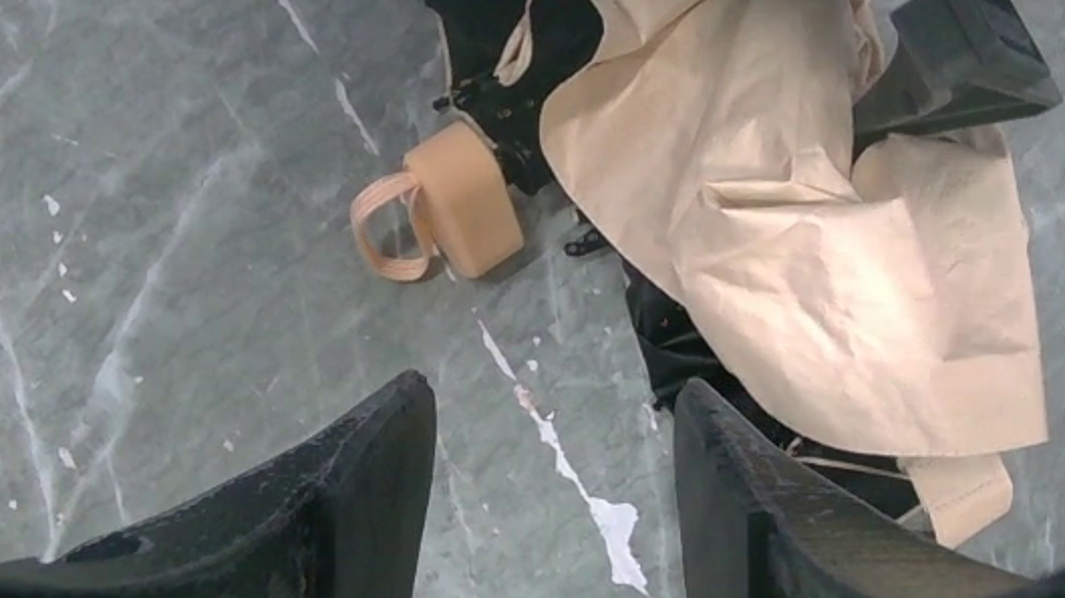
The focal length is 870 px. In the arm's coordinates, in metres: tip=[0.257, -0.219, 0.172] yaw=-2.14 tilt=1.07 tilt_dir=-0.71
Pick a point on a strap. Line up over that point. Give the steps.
Strap: at (393, 190)
Going straight down, the gripper lands at: (459, 409)
Gap right in the image ~ -0.027 m
Gap up in the image ~ 0.068 m
Image right, in the arm's axes = (cos(yaw), sin(yaw)) = (cos(-2.14), sin(-2.14)) = (-0.539, -0.842)
Image up, in the arm's axes = (-sin(yaw), cos(yaw)) = (0.842, -0.539)
Move = gap right * image right + gap up * image up = -0.027 * (-0.539, -0.842) + 0.068 * (0.842, -0.539) = (0.072, -0.014) m
New position = tip + move = (0.257, -0.219) + (0.072, -0.014) = (0.329, -0.233) m
Length of the move = sqrt(0.072**2 + (-0.014)**2) = 0.073 m
Lined up before the move (within 0.02 m)? 0.073 >= 0.02, so no
